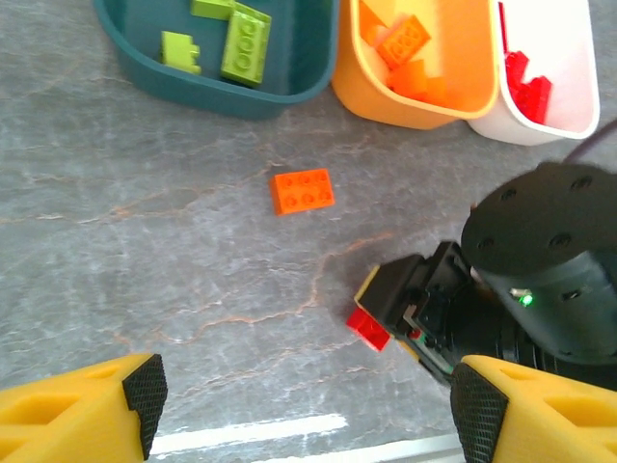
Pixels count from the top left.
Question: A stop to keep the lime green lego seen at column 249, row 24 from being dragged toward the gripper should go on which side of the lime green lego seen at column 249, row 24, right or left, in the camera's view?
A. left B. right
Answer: B. right

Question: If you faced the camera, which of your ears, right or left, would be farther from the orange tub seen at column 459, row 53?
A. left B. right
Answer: B. right

